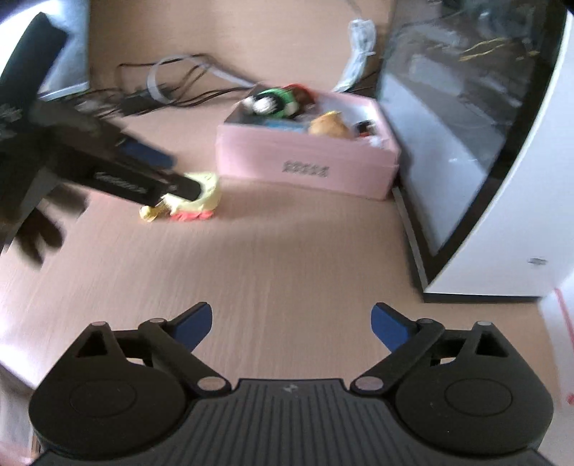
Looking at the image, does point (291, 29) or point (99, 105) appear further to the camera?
point (99, 105)

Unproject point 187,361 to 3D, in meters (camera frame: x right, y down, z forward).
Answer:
(-0.029, 0.033, 0.066)

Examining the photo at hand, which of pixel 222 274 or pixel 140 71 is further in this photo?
pixel 140 71

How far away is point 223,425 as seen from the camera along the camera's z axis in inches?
1.72

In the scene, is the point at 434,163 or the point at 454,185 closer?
the point at 454,185

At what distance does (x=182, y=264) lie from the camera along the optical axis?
0.737 feet

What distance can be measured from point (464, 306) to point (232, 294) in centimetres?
21.9

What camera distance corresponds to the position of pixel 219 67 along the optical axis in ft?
1.464

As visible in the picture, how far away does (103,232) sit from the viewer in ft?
0.774

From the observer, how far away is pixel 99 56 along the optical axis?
38.6 centimetres

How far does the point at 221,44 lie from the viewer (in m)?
0.410

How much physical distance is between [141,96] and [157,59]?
0.325ft

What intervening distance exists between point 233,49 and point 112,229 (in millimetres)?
411

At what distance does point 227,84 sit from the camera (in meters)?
0.475

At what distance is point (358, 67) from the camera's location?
1.338 ft

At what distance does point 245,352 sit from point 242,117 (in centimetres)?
27.5

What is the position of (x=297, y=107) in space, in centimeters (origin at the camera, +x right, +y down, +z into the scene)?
(0.8, -18.8, 34.2)
